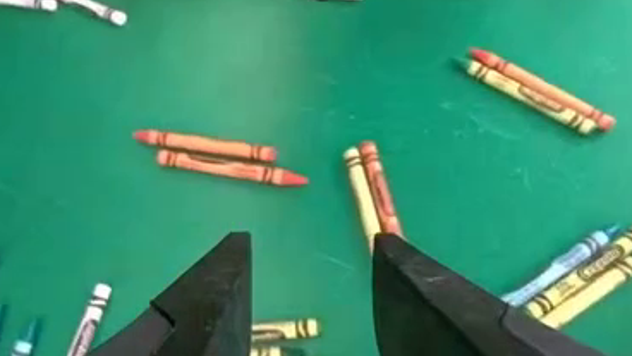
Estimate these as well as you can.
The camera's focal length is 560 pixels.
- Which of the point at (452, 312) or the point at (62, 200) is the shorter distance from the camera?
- The point at (452, 312)
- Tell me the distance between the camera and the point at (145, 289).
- 0.302 m
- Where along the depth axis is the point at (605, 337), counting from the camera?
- 0.282 m
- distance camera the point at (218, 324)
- 0.069 m
